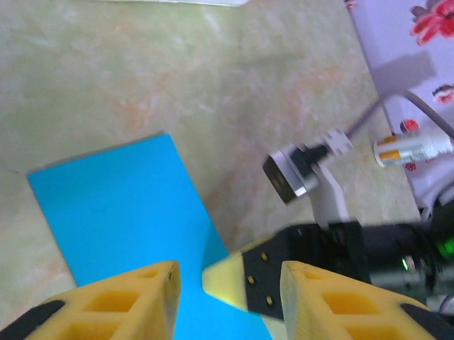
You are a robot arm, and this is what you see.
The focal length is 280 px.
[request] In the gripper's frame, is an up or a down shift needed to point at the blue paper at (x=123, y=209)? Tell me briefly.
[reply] You'd move down.
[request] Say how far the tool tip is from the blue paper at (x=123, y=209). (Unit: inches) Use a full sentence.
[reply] Measured at the fingertips, my distance to the blue paper at (x=123, y=209) is 4.7 in.
